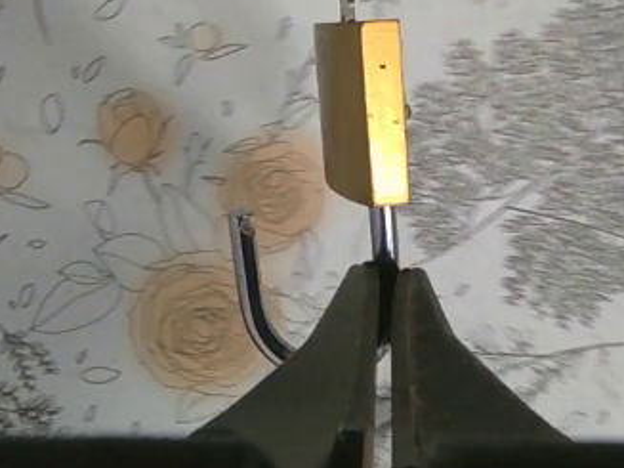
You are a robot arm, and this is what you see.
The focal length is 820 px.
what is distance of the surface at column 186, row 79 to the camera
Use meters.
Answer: I'd say 0.212 m.
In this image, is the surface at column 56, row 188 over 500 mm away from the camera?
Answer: No
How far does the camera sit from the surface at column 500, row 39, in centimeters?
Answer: The camera is 21.1 cm from the surface at column 500, row 39.
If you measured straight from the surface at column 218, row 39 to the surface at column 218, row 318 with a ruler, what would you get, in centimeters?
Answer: It's about 7.4 cm.
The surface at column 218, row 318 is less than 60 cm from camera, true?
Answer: Yes
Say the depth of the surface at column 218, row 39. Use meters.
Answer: Close to 0.210 m.
